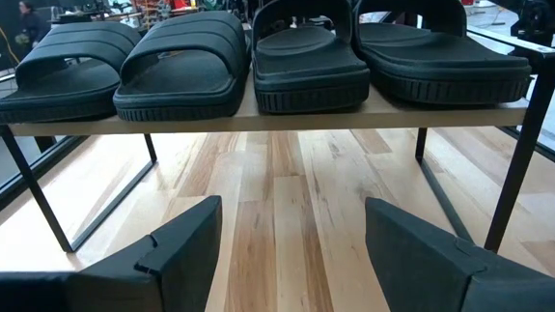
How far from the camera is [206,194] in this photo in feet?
1.33

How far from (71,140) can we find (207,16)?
0.47 metres

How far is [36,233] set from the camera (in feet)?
1.17

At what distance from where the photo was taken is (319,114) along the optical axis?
0.21m

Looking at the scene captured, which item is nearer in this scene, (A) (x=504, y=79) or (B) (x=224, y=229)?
(A) (x=504, y=79)

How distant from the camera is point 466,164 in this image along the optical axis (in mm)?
421

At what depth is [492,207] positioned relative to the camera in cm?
34.2

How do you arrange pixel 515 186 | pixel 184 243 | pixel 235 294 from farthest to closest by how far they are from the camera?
pixel 235 294 → pixel 515 186 → pixel 184 243

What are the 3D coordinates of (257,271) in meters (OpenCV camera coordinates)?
(-0.019, 0.107, 0.287)

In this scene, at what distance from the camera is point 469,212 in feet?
1.11

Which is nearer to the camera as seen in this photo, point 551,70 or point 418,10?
point 551,70

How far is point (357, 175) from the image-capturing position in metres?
0.42

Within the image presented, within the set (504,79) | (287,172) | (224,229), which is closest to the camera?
(504,79)

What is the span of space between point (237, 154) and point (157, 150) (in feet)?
0.49

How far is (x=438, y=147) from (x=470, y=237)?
191 millimetres

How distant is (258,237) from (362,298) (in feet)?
0.39

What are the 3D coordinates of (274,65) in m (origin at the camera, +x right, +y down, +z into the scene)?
(-0.002, -0.065, 0.223)

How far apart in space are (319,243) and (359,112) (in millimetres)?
156

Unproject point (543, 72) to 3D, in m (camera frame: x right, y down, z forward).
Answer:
(0.156, -0.049, 0.186)

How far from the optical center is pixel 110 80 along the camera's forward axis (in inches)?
9.55

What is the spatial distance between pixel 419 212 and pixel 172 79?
0.28m

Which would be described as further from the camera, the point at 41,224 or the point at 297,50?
the point at 41,224

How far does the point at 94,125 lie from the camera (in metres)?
0.23
